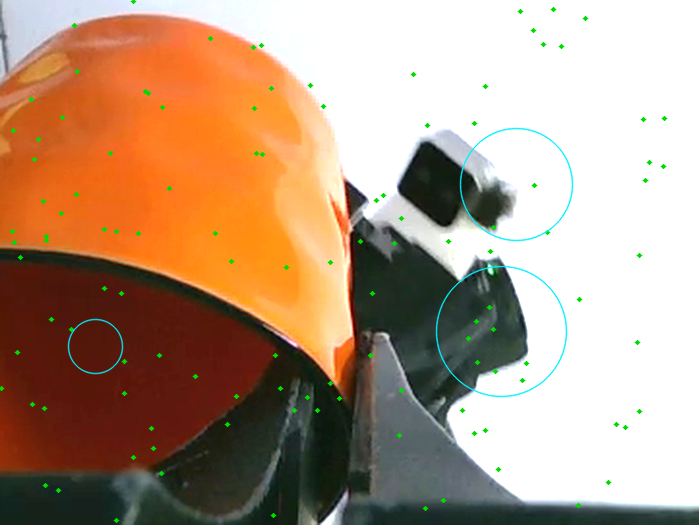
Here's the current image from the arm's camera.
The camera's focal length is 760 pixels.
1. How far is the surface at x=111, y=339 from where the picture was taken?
172 mm.
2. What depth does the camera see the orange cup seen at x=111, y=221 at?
109 mm.
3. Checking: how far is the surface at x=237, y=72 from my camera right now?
151 mm.
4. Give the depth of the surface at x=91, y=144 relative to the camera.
122 mm.
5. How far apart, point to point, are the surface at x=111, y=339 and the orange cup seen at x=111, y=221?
70 mm.
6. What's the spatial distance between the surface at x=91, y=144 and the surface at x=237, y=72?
39 mm.
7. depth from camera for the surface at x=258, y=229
122 mm.
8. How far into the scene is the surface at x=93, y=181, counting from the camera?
115 mm.
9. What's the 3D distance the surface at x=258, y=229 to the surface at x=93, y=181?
26 mm.
